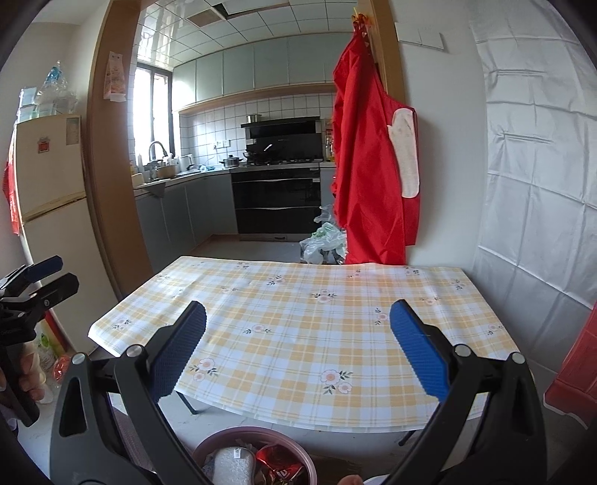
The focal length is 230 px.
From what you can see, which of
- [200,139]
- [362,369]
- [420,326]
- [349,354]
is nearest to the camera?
[420,326]

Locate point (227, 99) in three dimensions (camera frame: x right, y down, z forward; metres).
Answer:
(-0.842, -1.632, 2.236)

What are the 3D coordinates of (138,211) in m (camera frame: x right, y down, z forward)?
(-1.164, -0.200, 1.361)

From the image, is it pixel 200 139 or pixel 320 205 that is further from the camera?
pixel 200 139

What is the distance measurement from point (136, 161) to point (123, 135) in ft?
3.49

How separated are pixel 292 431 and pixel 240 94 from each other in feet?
9.38

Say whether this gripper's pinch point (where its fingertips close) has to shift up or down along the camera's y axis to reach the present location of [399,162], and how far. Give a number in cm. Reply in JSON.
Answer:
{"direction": "up", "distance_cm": 27.5}

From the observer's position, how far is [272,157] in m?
2.41

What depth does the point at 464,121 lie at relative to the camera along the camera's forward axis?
21.85 inches

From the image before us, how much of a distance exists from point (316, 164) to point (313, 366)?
1.89 m

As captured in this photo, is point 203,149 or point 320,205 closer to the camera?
point 320,205

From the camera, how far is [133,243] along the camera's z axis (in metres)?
1.23

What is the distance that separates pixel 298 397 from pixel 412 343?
0.37 meters

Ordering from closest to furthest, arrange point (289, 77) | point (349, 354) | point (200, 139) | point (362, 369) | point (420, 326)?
point (420, 326)
point (362, 369)
point (349, 354)
point (289, 77)
point (200, 139)

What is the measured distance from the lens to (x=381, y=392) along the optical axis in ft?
1.12

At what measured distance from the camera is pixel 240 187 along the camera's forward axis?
7.435 ft

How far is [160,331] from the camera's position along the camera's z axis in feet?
0.26

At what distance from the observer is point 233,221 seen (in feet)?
7.88

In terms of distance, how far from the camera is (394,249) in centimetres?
75.5

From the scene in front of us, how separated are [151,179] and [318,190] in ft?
5.70

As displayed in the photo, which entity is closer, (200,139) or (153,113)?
(153,113)

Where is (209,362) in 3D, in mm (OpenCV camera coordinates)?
(-200, 274, 430)

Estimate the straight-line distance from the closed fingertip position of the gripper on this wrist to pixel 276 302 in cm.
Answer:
54.0

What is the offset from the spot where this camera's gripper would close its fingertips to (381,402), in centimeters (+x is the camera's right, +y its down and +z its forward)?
(14.8, 26.0, 19.0)

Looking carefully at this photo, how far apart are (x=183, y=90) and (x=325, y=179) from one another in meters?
2.13

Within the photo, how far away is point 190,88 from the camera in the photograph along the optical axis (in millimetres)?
2130

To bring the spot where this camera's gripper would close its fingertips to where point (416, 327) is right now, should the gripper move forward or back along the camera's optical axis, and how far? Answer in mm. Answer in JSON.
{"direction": "back", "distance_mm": 44}
